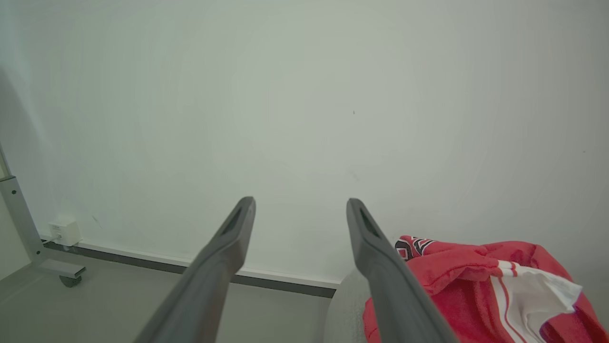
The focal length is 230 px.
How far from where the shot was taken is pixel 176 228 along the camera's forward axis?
789 mm

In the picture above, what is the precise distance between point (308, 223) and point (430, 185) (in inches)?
13.80

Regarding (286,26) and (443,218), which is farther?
(443,218)

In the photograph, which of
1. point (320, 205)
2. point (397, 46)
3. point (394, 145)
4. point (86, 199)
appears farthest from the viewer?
point (86, 199)

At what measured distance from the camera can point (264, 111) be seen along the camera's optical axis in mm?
602

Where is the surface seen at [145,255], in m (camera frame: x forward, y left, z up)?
(0.848, 0.584, -0.244)

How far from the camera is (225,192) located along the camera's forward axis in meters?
0.707

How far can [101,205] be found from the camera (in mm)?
806

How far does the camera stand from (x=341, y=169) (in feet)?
2.058

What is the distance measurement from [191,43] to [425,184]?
0.692 m

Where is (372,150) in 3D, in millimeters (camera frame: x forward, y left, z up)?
(595, -175, 100)

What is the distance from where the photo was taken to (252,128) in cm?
62.3

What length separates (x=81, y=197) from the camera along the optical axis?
808mm

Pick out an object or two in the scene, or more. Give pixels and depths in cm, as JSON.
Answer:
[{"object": "jersey", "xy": [476, 291], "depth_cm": 22.6}]

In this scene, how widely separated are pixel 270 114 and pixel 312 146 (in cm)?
13.6

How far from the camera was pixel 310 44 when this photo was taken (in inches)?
20.86

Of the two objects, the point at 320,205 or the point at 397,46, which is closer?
the point at 397,46

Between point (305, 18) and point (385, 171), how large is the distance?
1.332 ft
